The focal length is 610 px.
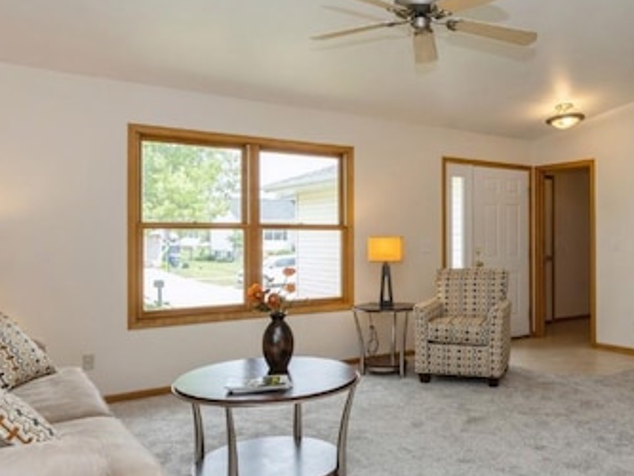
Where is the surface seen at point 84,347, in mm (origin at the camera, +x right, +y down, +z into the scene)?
(-1612, 782, 4759)

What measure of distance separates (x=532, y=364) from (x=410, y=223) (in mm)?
1838

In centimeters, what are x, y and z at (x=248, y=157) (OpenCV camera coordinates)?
(-55, -69, 541)

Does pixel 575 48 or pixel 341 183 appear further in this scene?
pixel 341 183

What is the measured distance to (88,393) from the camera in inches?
129

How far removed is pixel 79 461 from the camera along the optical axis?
1.88m

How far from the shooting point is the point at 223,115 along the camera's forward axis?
5247 millimetres

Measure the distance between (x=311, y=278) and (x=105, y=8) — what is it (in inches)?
113

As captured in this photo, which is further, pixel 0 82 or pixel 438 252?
pixel 438 252

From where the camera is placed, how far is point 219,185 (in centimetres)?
535

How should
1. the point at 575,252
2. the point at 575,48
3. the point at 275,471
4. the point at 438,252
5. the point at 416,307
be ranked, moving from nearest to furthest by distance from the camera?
the point at 275,471 → the point at 575,48 → the point at 416,307 → the point at 438,252 → the point at 575,252

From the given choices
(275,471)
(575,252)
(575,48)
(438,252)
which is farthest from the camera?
(575,252)

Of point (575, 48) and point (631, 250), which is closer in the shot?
point (575, 48)

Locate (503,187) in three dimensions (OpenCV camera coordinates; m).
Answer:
(2.17, -0.59, 6.79)

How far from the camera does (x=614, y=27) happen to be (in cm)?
406

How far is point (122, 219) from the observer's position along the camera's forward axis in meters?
4.88

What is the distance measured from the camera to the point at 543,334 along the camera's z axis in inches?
278

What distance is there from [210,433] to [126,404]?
41.2 inches

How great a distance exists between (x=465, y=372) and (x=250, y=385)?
242 centimetres

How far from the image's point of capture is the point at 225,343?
5.29 meters

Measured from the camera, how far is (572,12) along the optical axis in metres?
3.82

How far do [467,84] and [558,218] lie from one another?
3.95 metres

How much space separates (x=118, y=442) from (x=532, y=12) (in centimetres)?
336
